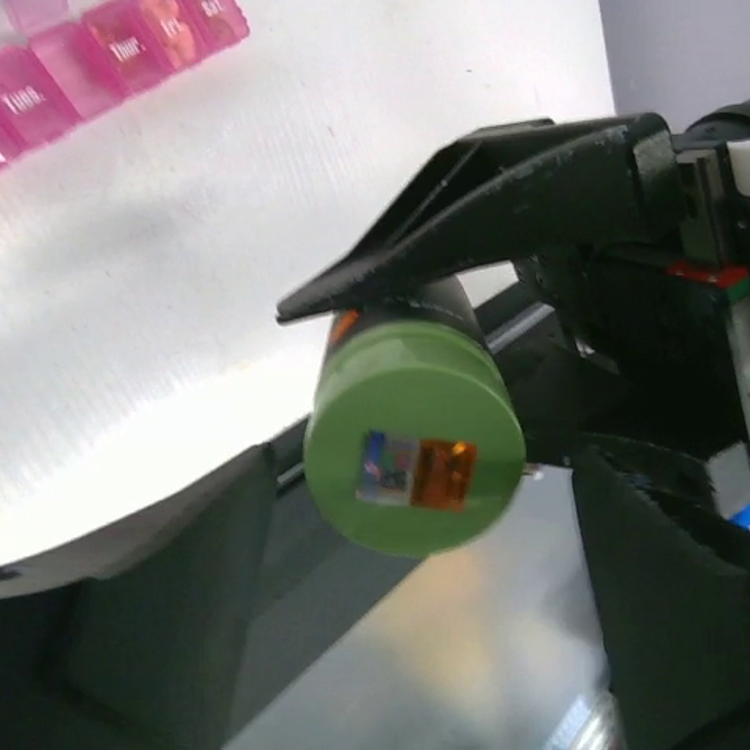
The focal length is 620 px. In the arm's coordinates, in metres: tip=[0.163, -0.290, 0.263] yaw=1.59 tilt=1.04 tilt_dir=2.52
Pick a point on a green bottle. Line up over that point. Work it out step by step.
Green bottle: pixel (414, 438)
Spot straight below the gripper: (423, 455)
Offset right in the picture ~ -0.011 m
Offset up in the picture ~ 0.007 m
Picture right, in the arm's axes = (cos(yaw), sin(yaw)) = (cos(1.59), sin(1.59)) = (-0.019, 1.000)
Picture up, in the arm's axes = (-sin(yaw), cos(yaw)) = (-1.000, -0.019)
Move = offset right * picture right + offset up * picture up = -0.011 * (-0.019, 1.000) + 0.007 * (-1.000, -0.019) = (-0.007, -0.011) m
Target = tip + move = (0.163, -0.290) + (-0.007, -0.011) = (0.156, -0.301) m
Distance to move = sqrt((-0.007)**2 + (-0.011)**2) = 0.013 m
Lined up before the move (within 0.02 m)? 0.013 < 0.02, so yes
